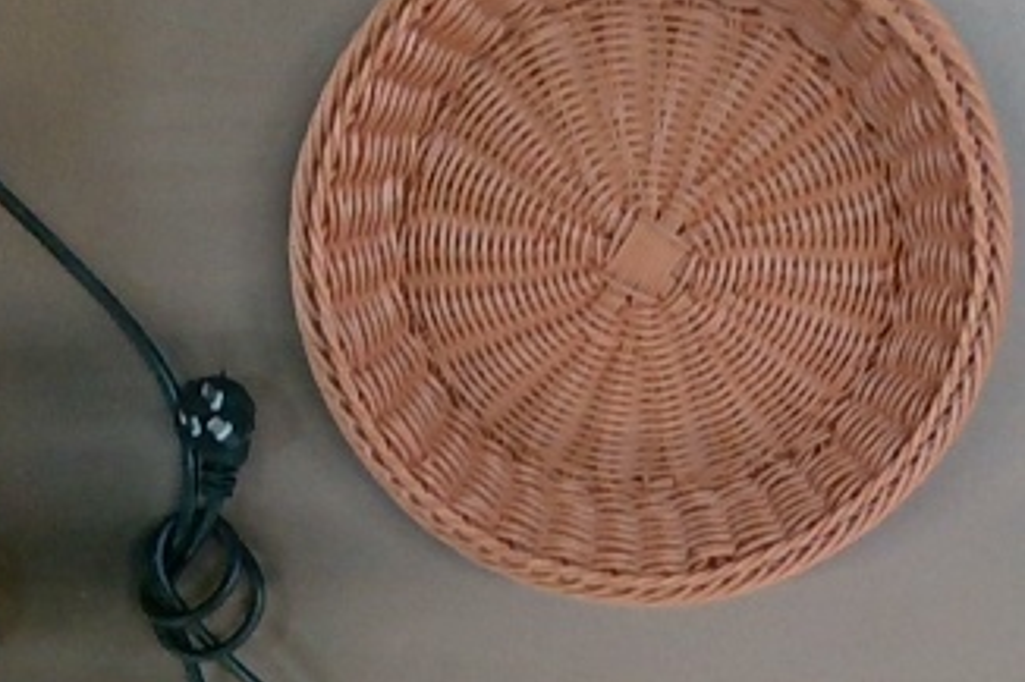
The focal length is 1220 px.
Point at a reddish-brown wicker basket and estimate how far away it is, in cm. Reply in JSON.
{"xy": [649, 249], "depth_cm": 53.1}
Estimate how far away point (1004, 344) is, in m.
0.556
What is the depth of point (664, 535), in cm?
55.2
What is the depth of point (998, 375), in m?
0.560
